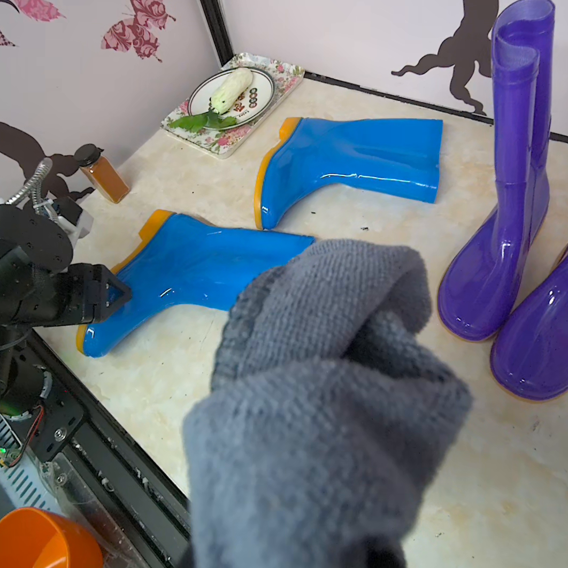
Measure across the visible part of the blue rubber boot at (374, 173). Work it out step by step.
True size ≈ 28.1 cm
Opposite edges: (258, 173), (439, 174)
Size in pixels = sqrt((439 - 258)^2 + (174 - 173)^2) = 181 px
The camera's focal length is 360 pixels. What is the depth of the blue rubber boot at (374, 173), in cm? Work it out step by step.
Distance = focal length * true size / size in pixels = 360 * 28.1 / 181 = 55.9 cm
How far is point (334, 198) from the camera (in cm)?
62.0
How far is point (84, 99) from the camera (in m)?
0.736
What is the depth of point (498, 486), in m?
0.370
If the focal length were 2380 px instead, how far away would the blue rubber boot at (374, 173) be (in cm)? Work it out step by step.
Distance = focal length * true size / size in pixels = 2380 * 28.1 / 181 = 369.5 cm
